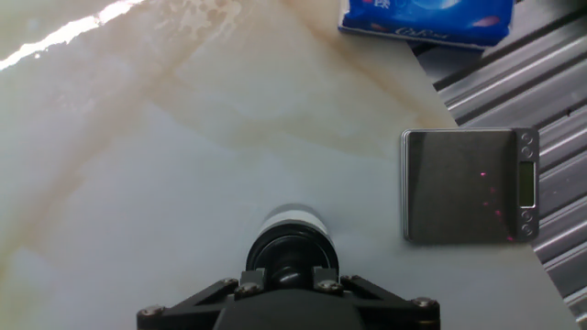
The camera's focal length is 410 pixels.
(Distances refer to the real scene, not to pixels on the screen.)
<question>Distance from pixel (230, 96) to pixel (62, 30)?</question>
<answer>about 6.7 in</answer>
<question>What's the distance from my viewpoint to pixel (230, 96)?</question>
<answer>about 15.5 in</answer>
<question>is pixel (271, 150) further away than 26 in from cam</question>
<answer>no</answer>
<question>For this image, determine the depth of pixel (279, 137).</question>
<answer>about 15.6 in</answer>
